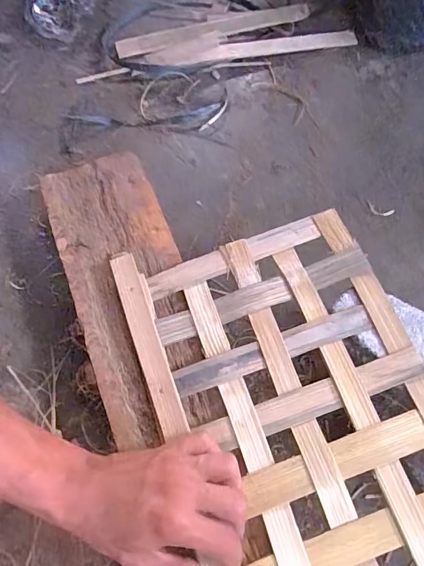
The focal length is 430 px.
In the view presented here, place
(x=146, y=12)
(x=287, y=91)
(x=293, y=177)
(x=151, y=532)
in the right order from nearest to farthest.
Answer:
(x=151, y=532) → (x=293, y=177) → (x=287, y=91) → (x=146, y=12)

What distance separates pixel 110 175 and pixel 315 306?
0.267 m

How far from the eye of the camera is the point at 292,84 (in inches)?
24.14

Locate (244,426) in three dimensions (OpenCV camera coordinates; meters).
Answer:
(0.028, 0.121, 0.348)

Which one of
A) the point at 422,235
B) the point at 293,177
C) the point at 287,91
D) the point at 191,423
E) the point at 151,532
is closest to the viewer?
the point at 151,532

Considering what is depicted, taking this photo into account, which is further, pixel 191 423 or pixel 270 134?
pixel 270 134

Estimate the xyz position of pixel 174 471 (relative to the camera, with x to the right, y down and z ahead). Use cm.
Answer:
(-2.6, 13.5, 29.7)

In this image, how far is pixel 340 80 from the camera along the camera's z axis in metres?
0.617

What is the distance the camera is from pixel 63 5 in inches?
25.78

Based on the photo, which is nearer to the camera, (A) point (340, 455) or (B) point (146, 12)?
(A) point (340, 455)

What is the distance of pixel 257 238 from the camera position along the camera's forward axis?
1.403 feet

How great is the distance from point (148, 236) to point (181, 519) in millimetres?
272

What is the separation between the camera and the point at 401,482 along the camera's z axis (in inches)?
12.28

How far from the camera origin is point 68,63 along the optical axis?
647mm

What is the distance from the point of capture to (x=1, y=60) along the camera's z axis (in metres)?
0.645

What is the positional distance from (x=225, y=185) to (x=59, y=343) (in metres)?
0.263

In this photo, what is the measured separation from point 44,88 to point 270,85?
12.06 inches

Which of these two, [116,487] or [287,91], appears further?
[287,91]

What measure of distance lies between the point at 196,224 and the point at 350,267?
19.7 cm

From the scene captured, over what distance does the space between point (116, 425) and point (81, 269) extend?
0.522 ft

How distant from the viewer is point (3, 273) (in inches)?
19.40

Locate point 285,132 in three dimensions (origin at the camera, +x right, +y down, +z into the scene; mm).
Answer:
(99, -194, 577)

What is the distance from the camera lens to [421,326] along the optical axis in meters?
0.371
